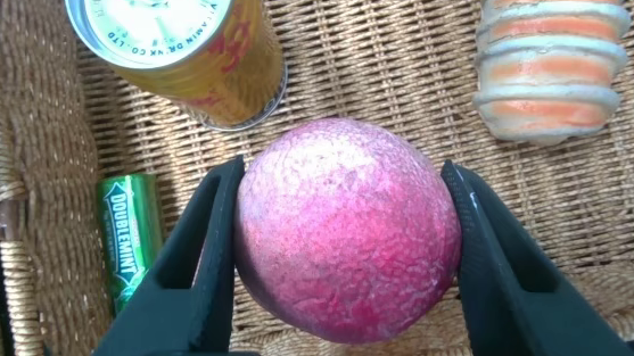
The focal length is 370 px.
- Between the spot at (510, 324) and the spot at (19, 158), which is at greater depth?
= spot at (19, 158)
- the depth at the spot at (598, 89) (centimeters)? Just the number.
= 16.6
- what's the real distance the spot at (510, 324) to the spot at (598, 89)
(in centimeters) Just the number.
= 13.9
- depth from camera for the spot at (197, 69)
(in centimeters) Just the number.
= 12.8
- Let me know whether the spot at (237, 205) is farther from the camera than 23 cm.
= Nope.
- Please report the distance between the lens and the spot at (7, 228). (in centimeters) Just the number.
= 15.0
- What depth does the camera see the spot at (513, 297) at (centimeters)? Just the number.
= 8.1
